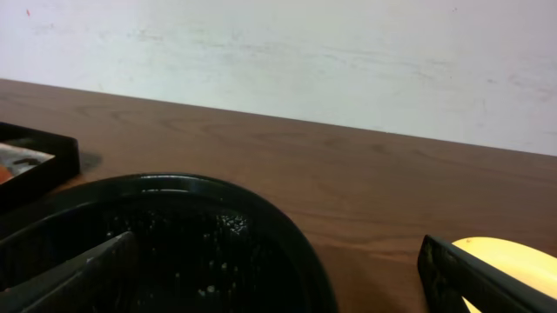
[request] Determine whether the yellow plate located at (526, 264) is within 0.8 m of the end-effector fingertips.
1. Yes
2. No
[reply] 1.
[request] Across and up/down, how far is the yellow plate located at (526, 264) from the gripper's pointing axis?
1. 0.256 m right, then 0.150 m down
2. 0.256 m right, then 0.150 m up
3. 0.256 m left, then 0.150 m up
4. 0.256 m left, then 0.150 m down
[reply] 1.
